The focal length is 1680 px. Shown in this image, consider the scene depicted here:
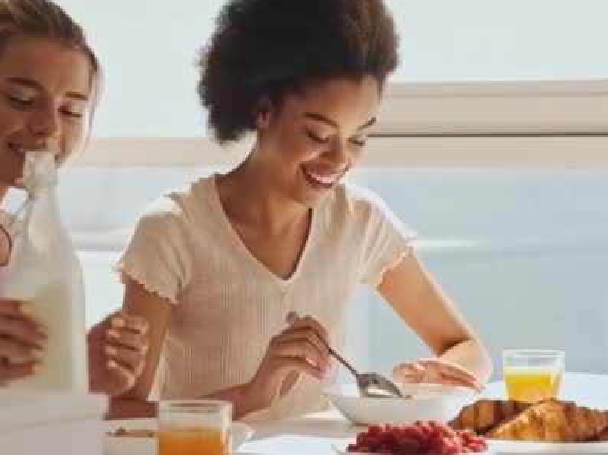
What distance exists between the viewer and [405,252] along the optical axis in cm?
311

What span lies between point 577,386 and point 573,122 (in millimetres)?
1192

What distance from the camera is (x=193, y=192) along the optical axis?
290 cm

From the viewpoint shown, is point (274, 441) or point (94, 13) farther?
point (94, 13)

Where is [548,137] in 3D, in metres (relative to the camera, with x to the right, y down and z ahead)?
(0.58, -0.21, 4.00)

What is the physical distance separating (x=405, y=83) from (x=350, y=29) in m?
1.33

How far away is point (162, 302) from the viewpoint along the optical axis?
9.19ft

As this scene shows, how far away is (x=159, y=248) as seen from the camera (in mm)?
2815

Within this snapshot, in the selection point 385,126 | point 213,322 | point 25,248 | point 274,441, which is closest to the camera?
point 25,248

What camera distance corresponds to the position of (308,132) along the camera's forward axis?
279 cm

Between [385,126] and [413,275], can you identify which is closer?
[413,275]

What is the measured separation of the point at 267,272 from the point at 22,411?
5.72ft

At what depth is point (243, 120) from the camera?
2926mm

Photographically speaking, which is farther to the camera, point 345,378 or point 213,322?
point 345,378

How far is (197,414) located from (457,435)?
41cm

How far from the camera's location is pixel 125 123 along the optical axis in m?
4.47

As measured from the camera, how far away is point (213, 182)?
2934mm

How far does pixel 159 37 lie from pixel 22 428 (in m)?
3.35

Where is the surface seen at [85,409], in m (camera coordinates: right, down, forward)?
(-0.15, 0.13, 1.18)

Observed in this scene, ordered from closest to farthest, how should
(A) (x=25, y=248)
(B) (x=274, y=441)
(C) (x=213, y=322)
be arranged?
1. (A) (x=25, y=248)
2. (B) (x=274, y=441)
3. (C) (x=213, y=322)

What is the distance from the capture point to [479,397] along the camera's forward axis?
273cm

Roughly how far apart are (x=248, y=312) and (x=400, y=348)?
1.66m

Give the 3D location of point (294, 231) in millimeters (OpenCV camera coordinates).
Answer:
(-16, 7, 2943)
